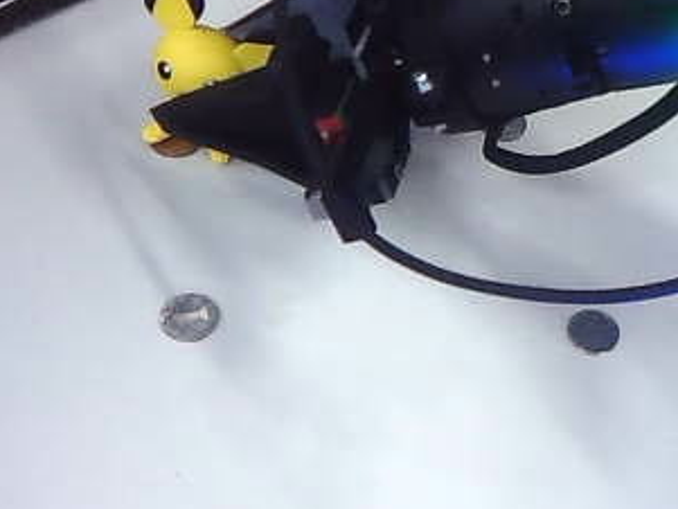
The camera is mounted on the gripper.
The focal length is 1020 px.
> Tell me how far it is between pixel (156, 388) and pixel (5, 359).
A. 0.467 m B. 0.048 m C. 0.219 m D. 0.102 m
B.
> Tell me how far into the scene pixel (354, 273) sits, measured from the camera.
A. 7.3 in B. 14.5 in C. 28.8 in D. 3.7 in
B.
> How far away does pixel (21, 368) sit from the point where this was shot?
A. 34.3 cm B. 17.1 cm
A.
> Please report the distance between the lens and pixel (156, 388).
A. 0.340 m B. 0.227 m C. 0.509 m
A.
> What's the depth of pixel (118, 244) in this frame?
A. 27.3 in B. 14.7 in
B.
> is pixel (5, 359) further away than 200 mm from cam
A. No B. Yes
B.
